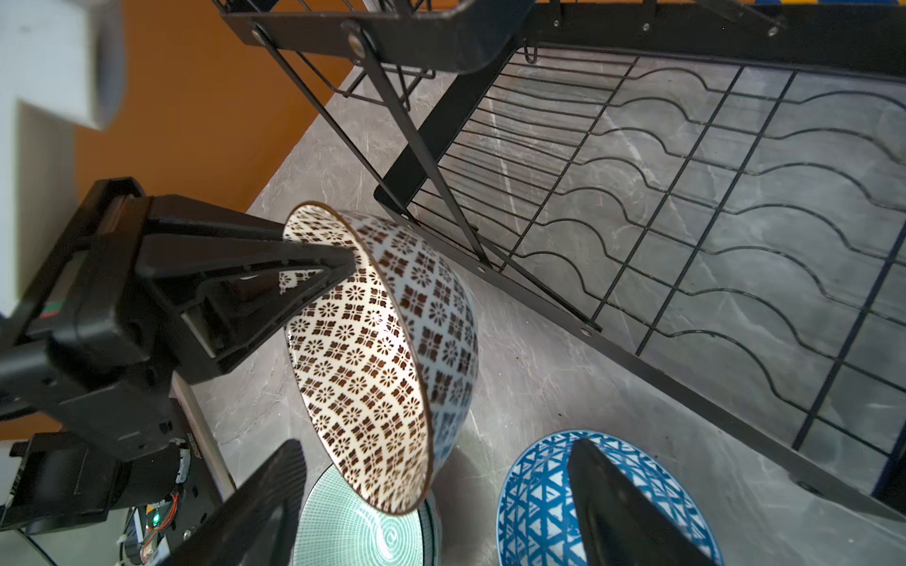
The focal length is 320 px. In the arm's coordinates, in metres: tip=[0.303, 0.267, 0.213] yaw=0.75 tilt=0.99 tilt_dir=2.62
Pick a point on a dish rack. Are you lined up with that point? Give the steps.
Dish rack: pixel (652, 162)
Spot straight below the gripper: (441, 455)
Gap right in the picture ≈ 0.137 m
Gap up in the picture ≈ 0.221 m
Picture right, in the arm's axes = (cos(yaw), sin(yaw)) = (cos(0.75), sin(0.75)) = (0.732, 0.682)
Picture up, in the arm's axes = (-sin(yaw), cos(yaw)) = (-0.682, 0.732)
Move = gap right × picture right + gap up × picture up = 0.137 × (0.732, 0.682) + 0.221 × (-0.682, 0.732) = (-0.050, 0.255) m
Target = tip + move = (0.303, 0.267) + (-0.050, 0.255) = (0.253, 0.522) m
Length of the move = √((-0.050)² + 0.255²) = 0.260 m
Lined up (within 0.02 m)? 0.260 ≥ 0.02, so no
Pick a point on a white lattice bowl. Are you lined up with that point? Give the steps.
White lattice bowl: pixel (382, 345)
Spot straight below the gripper: (441, 455)
Gap right in the picture ≈ -0.054 m
Gap up in the picture ≈ 0.048 m
Picture right, in the arm's axes = (cos(yaw), sin(yaw)) = (cos(0.75), sin(0.75)) = (0.732, 0.682)
Picture up, in the arm's axes = (-sin(yaw), cos(yaw)) = (-0.682, 0.732)
Move = gap right × picture right + gap up × picture up = -0.054 × (0.732, 0.682) + 0.048 × (-0.682, 0.732) = (-0.072, -0.002) m
Target = tip + move = (0.303, 0.267) + (-0.072, -0.002) = (0.231, 0.265) m
Length of the move = √((-0.072)² + (-0.002)²) = 0.072 m
Lined up (within 0.02 m)? 0.072 ≥ 0.02, so no
